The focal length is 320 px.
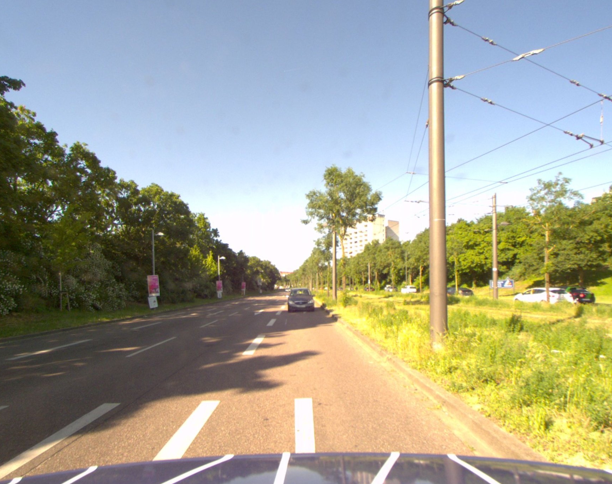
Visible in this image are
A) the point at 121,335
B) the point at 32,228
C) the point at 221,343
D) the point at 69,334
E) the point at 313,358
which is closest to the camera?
the point at 313,358

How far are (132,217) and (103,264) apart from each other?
470 centimetres

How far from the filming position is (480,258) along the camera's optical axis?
155ft

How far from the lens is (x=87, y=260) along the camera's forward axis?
22.4 meters

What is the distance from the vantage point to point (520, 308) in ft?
58.1

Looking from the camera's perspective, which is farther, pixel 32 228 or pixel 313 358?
pixel 32 228

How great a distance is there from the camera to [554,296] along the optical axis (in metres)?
21.8

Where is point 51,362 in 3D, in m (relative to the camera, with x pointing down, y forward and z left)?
(3.03, 7.46, 6.52)

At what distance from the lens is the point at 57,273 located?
1950cm

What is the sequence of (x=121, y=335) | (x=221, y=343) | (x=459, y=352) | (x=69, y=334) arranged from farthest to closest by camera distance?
1. (x=69, y=334)
2. (x=121, y=335)
3. (x=221, y=343)
4. (x=459, y=352)

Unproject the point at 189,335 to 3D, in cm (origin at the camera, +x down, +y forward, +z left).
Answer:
(353, 1153, 444)

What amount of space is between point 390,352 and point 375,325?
342 centimetres

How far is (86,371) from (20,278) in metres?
14.8

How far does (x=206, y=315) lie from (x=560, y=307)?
19.3 meters

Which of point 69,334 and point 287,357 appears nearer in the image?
point 287,357

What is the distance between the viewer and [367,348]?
8005mm

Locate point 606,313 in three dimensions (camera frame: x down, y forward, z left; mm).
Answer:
(3122, 14252, -12722)

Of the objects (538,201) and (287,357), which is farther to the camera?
(538,201)

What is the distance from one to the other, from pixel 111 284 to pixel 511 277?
164ft

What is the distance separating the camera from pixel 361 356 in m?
7.41

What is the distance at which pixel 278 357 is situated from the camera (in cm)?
744

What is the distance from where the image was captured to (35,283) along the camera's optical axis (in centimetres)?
1823

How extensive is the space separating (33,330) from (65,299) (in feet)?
20.2
